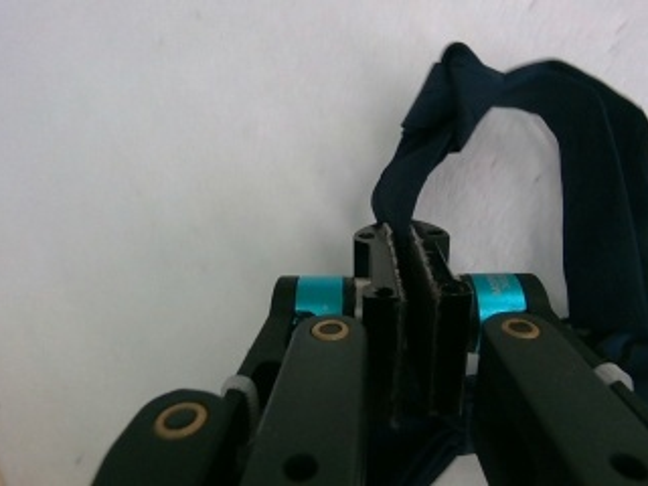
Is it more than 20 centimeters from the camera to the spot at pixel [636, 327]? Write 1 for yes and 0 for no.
0
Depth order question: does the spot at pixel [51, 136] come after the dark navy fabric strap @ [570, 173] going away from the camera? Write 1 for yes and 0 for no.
1
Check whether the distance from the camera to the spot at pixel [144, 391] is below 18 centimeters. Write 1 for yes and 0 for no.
1
